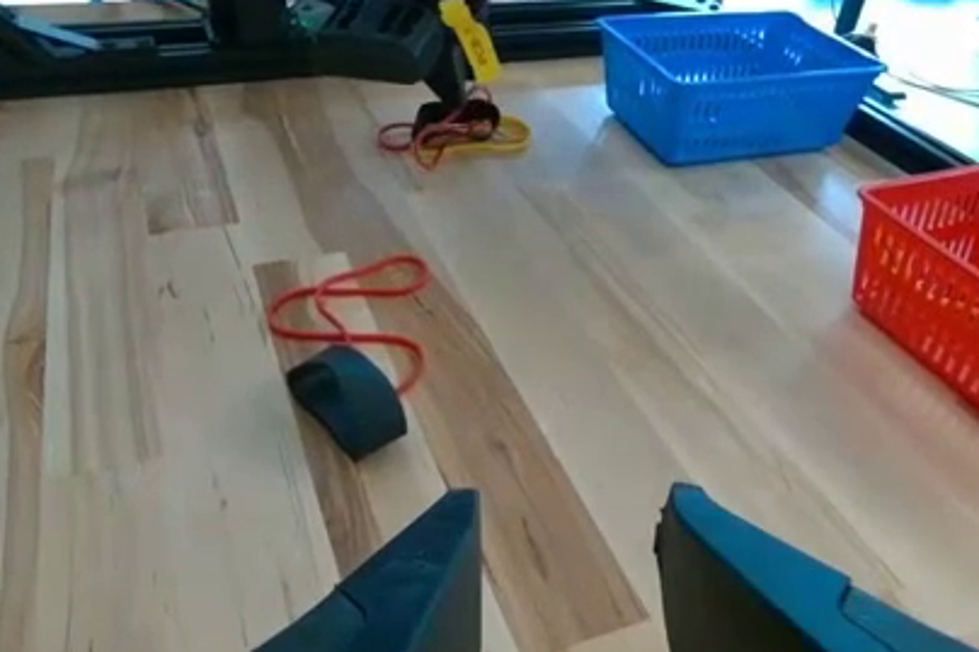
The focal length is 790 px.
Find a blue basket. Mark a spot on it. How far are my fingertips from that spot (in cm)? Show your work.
Where the fingertips would meet: at (584, 523), depth ≈ 10.9 cm
Blue basket: at (730, 83), depth ≈ 44.5 cm
Ahead = object depth − fingertip depth = 44.5 − 10.9 = 33.6 cm
Right of the fingertips ≈ 11.6 cm
Down from the fingertips ≈ -19.2 cm
Total distance = √(ahead² + right² + down²) = √(33.6² + 11.6² + (-19.2)²) = 40.4 cm
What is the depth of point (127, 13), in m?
0.57
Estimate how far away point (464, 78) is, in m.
0.44
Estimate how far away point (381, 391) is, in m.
0.28
